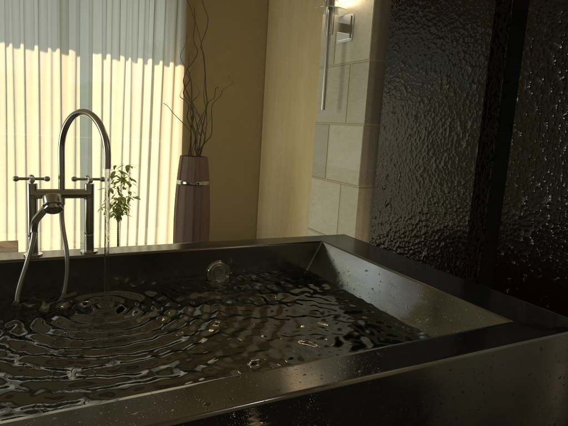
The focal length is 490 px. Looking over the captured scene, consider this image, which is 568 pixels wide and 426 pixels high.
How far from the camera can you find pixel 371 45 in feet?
7.77

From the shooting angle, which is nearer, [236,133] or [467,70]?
[467,70]

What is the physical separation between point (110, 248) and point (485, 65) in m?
1.49

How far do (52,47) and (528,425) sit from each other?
11.3 ft

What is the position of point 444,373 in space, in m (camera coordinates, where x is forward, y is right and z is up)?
(0.99, 0.32, -0.34)

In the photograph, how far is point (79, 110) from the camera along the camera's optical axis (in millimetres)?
1427

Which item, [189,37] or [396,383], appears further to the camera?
[189,37]

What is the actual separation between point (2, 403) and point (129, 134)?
9.65 ft

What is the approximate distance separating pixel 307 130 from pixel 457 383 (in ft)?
8.83

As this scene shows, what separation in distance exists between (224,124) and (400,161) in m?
2.13

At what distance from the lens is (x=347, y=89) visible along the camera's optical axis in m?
2.54

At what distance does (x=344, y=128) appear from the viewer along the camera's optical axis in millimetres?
2577

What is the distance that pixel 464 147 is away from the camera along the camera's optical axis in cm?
190

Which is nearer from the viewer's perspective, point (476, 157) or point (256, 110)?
point (476, 157)

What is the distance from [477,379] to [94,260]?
1.17 m

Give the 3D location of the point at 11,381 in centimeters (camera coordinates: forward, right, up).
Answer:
(101, -56, -36)

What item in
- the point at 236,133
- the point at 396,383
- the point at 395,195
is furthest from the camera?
the point at 236,133

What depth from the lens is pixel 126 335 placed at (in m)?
1.26

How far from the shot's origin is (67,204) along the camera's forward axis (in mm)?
3533

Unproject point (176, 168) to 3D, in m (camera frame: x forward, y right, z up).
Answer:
(3.88, -0.85, 0.29)

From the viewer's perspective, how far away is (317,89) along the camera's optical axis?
11.2ft

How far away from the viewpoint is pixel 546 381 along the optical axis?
3.83 feet

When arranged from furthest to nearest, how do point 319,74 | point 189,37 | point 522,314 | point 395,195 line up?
1. point 189,37
2. point 319,74
3. point 395,195
4. point 522,314
